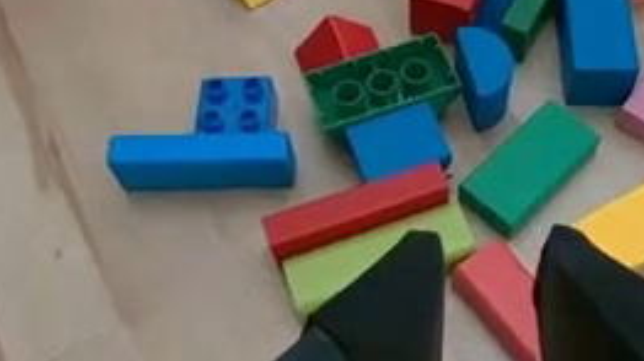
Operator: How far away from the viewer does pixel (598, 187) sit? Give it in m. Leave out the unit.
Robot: 0.339
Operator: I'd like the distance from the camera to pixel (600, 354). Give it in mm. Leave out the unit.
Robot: 77
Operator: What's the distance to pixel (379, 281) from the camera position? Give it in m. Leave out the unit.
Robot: 0.087
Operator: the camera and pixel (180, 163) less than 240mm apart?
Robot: no
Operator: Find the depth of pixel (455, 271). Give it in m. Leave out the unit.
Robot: 0.317
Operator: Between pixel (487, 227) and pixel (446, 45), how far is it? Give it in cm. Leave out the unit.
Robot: 9.7
